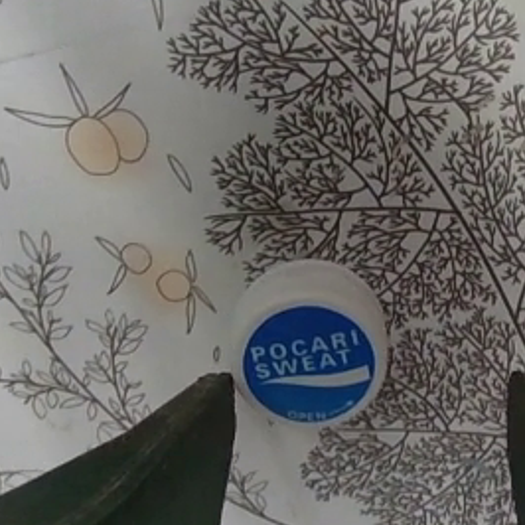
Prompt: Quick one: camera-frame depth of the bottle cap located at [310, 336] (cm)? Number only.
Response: 14.3

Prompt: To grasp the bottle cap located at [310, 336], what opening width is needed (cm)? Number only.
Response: 2.8

